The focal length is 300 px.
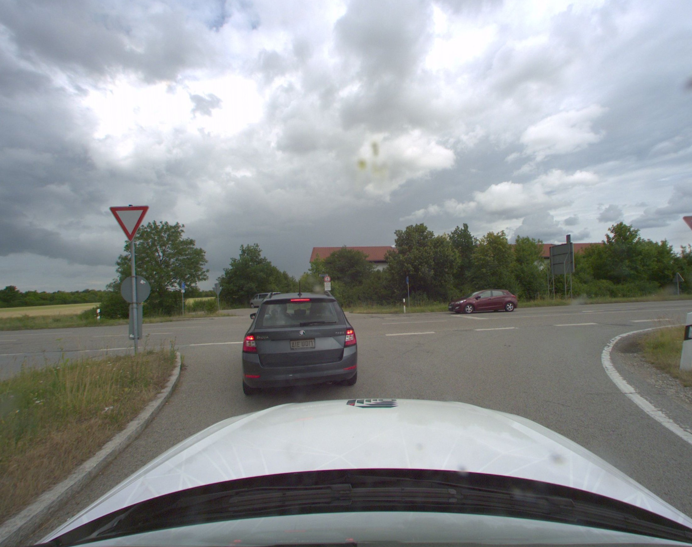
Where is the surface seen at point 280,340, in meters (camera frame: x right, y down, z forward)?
(-0.82, 0.85, 3.93)

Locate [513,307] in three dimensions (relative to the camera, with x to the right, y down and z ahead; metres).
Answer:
(10.35, 2.09, 17.92)

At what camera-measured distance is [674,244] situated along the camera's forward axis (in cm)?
3266

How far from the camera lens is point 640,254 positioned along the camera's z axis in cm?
3147

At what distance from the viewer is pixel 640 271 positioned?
103 feet

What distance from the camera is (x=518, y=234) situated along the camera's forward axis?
38212 mm

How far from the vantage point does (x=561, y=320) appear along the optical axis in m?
11.5

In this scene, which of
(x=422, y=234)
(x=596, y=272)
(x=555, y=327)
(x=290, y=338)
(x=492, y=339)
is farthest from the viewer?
(x=596, y=272)

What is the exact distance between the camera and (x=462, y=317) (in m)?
15.0

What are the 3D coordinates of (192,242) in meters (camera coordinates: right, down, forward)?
(-14.31, -2.88, 30.04)

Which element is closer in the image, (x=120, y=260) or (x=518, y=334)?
(x=518, y=334)

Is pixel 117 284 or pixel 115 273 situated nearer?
pixel 115 273

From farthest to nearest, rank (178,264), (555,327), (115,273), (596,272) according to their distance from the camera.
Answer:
(596,272) > (178,264) > (115,273) > (555,327)

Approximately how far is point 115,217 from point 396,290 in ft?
81.0

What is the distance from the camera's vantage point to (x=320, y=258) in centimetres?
4127

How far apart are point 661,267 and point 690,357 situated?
40.0m

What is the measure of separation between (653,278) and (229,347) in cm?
4590

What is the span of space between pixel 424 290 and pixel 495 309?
1687 centimetres

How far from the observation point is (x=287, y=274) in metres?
77.3

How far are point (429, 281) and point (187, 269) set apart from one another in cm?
2493

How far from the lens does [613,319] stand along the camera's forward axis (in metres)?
10.7

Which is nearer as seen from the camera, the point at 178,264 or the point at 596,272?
the point at 178,264

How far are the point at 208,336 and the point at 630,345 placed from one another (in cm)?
1279
